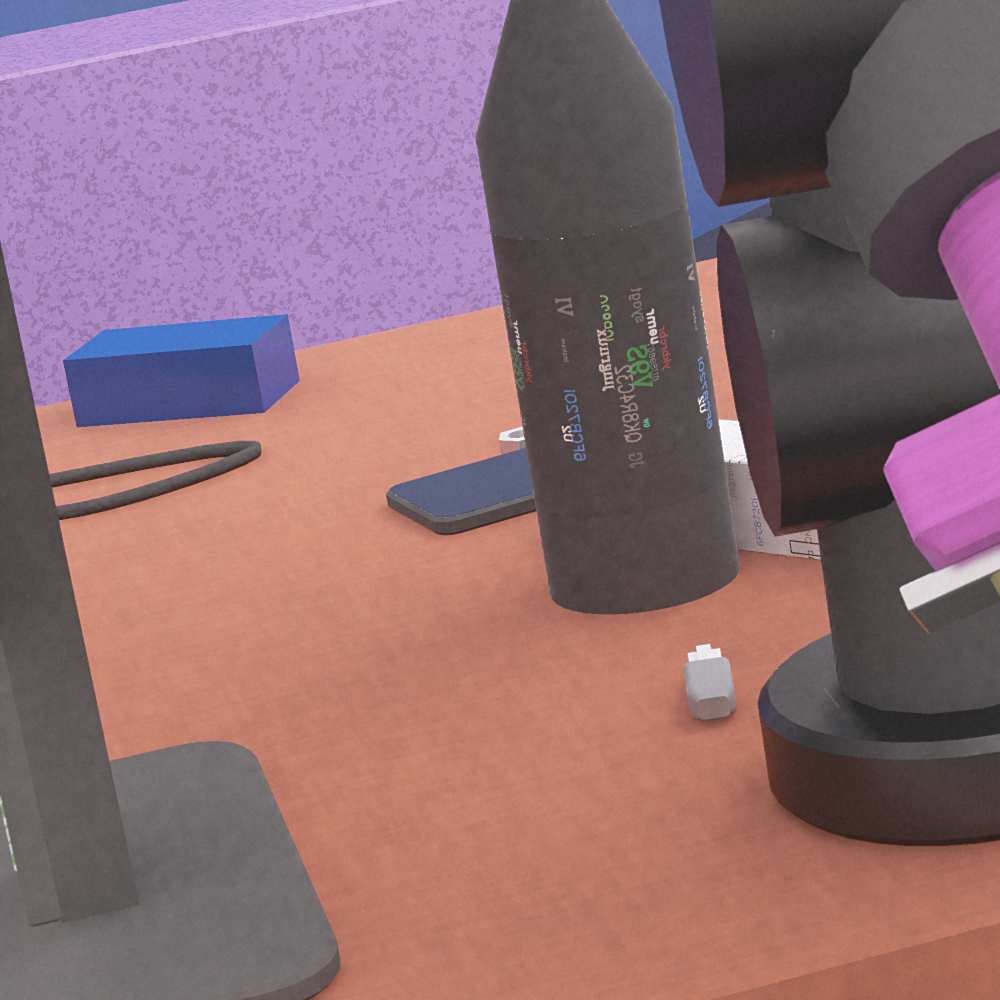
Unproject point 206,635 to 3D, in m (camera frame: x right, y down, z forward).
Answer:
(-0.118, 0.055, 1.322)

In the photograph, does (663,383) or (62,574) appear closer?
(62,574)

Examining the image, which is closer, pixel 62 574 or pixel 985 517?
pixel 985 517

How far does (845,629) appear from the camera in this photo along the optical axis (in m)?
1.041

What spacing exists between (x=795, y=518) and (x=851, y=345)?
0.198 feet

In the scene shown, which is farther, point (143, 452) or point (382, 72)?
point (382, 72)

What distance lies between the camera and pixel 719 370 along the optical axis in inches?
62.04

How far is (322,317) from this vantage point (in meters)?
3.283

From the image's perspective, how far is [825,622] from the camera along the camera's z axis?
1.222 metres

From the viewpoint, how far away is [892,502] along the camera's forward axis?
3.311 ft

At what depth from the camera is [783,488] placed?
39.11 inches

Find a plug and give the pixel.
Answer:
(709, 684)

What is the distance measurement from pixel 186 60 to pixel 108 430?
5.203 ft

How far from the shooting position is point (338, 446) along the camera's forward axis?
5.103 feet

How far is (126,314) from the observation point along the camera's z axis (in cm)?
323.2

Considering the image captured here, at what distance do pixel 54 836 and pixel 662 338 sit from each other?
1.089ft

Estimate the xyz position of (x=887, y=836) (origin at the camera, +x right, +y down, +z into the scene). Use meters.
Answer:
(0.120, 0.104, 1.019)

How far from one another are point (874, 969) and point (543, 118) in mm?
389
